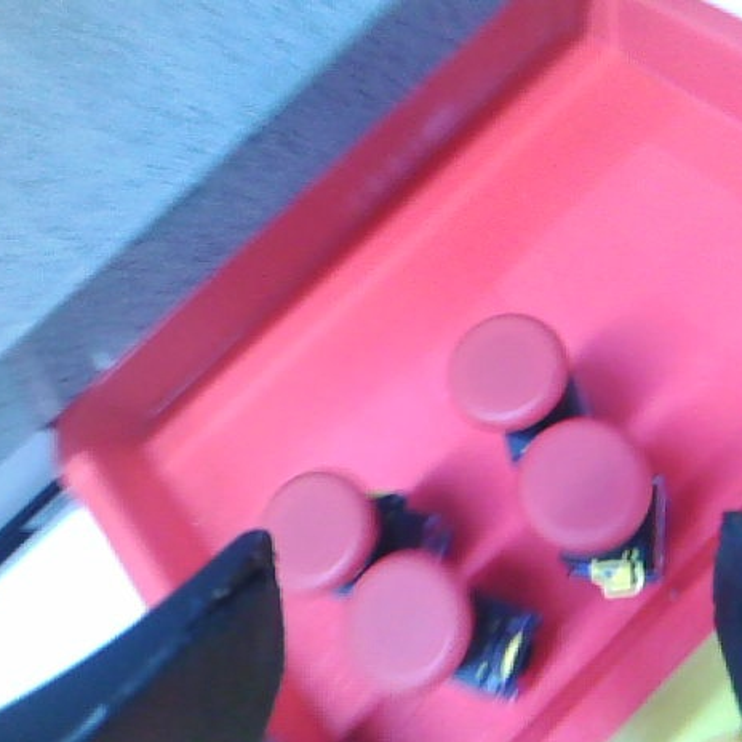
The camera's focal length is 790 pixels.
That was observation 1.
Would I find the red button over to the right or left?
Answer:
right
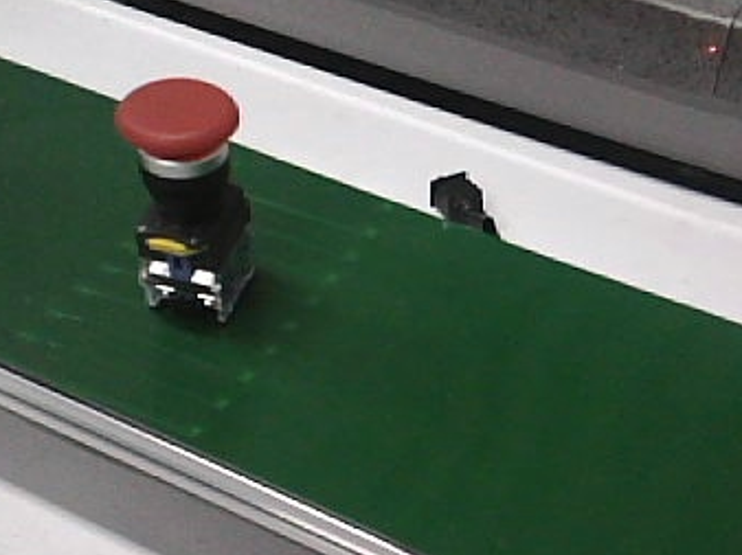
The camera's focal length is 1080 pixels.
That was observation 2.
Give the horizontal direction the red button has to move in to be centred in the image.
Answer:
right
